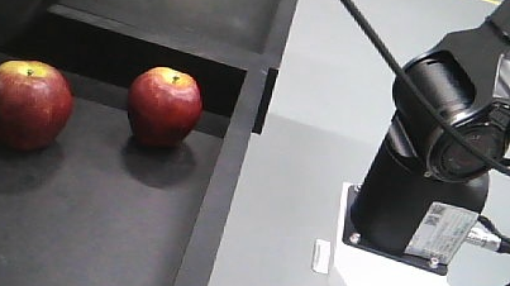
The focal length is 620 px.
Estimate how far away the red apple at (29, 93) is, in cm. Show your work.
Physical size ~ 8.4 cm
Endpoints: (29, 61), (29, 149)
Size in pixels = 149 - 61 = 88 px
Distance from the camera = focal length * physical size / size in pixels = 620 * 8.4 / 88 = 59.2 cm
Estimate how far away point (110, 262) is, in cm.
54.7
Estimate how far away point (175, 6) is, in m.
0.95
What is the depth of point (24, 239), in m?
0.54
